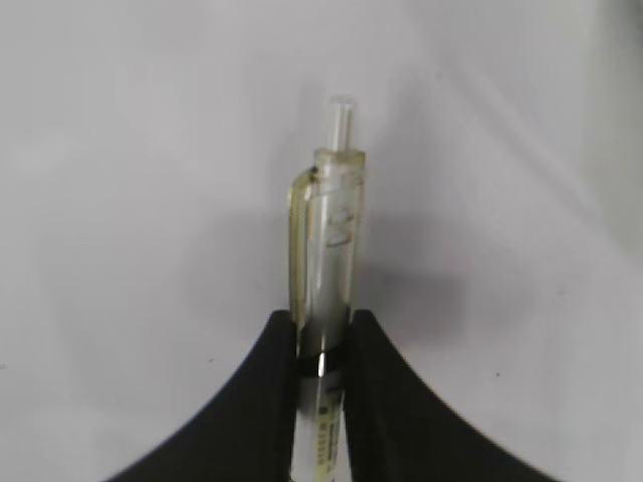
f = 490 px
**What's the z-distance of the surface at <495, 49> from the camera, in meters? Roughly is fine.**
Depth: 0.11 m.

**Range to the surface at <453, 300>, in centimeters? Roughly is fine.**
Looks like 13 cm.

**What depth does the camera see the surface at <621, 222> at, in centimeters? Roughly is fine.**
Somewhere near 12 cm.

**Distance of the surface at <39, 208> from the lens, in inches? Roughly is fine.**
Around 5 in.

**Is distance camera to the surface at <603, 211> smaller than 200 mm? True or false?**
True.

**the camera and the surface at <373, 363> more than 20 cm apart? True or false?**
False.

